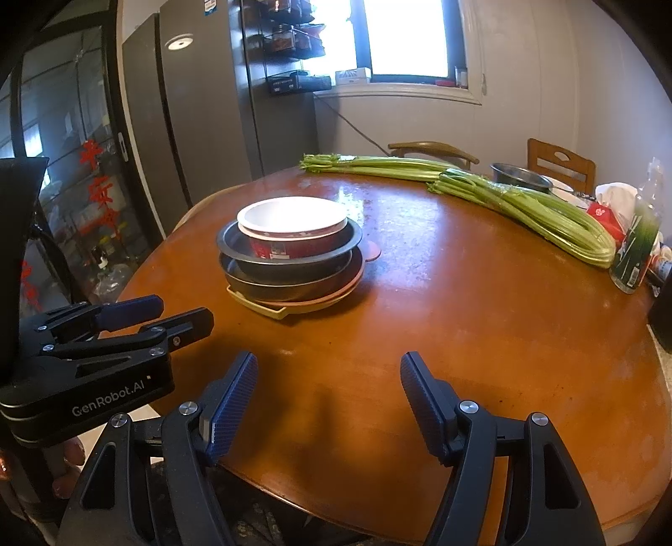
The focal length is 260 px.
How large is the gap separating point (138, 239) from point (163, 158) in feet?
2.404

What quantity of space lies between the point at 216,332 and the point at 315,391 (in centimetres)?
12.3

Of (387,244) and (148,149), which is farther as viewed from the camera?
(148,149)

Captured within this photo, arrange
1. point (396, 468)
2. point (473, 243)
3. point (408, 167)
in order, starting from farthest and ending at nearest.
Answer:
point (408, 167)
point (473, 243)
point (396, 468)

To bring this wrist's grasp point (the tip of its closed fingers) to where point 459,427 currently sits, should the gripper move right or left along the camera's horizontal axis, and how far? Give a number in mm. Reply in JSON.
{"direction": "right", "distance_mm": 42}

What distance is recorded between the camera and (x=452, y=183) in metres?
0.471

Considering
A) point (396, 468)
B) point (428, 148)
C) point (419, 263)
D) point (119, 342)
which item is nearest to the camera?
point (119, 342)

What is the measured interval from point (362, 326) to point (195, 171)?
47.27 inches

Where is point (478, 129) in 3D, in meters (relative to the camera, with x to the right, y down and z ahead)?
(0.770, -0.830, 1.014)

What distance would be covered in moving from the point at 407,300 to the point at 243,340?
16.8 centimetres

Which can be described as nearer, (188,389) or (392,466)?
(392,466)

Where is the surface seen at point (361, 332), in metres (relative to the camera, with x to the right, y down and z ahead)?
(0.027, 0.041, 0.233)

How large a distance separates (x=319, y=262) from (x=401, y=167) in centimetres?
47.3

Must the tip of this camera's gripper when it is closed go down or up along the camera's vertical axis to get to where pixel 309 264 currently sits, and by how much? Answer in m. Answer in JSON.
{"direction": "up", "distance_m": 0.055}

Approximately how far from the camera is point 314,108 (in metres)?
1.231

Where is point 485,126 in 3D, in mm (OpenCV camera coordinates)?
(807, -843, 984)

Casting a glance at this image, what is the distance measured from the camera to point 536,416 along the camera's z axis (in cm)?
6.3

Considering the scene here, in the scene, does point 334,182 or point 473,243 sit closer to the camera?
point 473,243

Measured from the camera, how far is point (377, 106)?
1152 mm

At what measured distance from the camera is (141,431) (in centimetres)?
6.1

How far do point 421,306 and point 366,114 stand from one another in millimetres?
1368

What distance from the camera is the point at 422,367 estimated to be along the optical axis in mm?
99

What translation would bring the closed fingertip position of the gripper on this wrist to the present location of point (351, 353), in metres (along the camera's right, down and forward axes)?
(0.016, 0.020, 0.087)

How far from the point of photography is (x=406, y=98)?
3.486ft

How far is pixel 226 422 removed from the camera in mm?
75

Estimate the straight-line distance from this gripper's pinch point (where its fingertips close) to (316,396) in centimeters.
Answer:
7.6

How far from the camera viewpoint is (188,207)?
1.209 m
